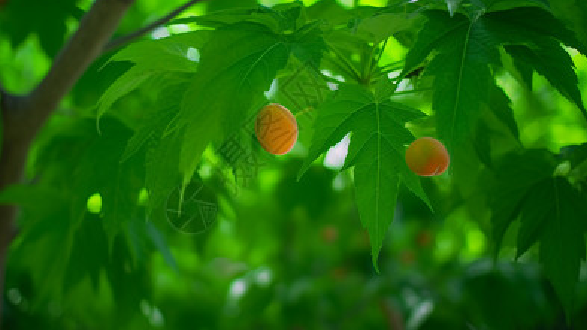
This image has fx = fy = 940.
### Give your best guess for how wide the round orange fruit at 277,129 is.
0.04 m

### Actual length of the lobed maple-like leaf at 369,151, please.
0.13 m

### What is the Euclidean distance between the round orange fruit at 277,129 and the lobed maple-like leaf at 369,151?
0.07 m

### Report the depth value at the round orange fruit at 277,129.
0.68 m

